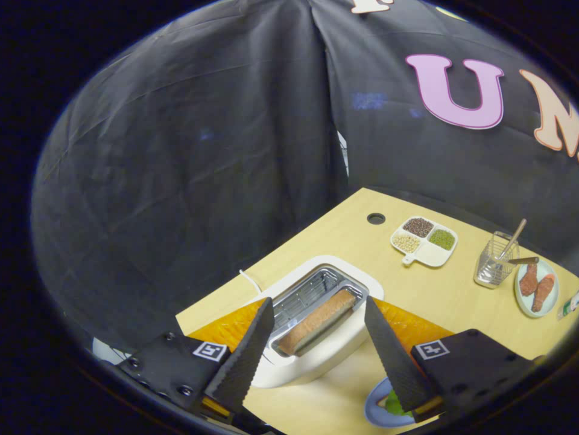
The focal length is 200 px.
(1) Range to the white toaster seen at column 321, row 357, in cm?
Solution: Roughly 14.0 centimetres.
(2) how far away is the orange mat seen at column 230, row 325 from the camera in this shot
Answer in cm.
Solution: Roughly 9.7 centimetres.
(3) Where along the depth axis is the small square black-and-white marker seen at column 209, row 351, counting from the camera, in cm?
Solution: Roughly 6.2 centimetres.
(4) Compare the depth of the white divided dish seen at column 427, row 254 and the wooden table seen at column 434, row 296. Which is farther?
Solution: The white divided dish.
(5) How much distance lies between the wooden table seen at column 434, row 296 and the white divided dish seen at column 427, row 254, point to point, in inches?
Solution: Roughly 4.7 inches.
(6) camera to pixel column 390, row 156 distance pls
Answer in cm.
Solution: Roughly 59.7 centimetres.
